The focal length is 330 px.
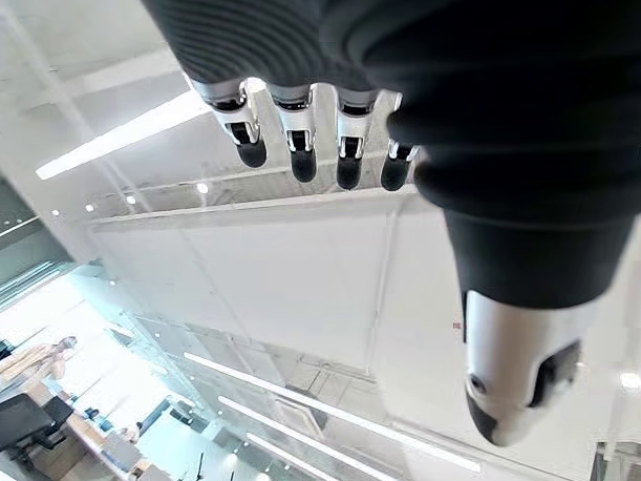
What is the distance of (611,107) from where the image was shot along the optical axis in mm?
48

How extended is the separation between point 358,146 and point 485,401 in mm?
130

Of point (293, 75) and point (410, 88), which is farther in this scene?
point (293, 75)

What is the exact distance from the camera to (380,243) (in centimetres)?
239.2

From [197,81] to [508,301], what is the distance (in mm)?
101

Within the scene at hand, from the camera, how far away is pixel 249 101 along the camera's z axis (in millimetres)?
139

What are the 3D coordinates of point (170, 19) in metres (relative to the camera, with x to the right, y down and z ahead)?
(-0.033, -0.049, 0.077)

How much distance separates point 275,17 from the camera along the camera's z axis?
2.83 inches

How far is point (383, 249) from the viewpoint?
2.40 meters

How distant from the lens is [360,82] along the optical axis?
0.10 meters

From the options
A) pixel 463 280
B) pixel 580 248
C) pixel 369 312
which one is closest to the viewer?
pixel 580 248

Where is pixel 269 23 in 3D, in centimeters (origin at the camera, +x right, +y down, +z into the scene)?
(-1.1, -4.6, 7.4)

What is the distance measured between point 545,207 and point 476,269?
0.02m

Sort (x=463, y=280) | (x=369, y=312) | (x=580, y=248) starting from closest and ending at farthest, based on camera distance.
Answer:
(x=580, y=248), (x=463, y=280), (x=369, y=312)

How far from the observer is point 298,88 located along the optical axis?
119 millimetres

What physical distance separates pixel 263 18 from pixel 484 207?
0.06 m

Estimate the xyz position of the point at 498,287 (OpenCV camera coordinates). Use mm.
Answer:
(38, 10, 68)

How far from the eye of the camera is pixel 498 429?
8.5 cm

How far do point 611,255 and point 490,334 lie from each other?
0.03 meters

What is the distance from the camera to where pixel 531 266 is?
0.198 feet

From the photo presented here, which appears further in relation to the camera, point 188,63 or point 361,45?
point 188,63

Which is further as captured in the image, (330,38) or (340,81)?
(340,81)
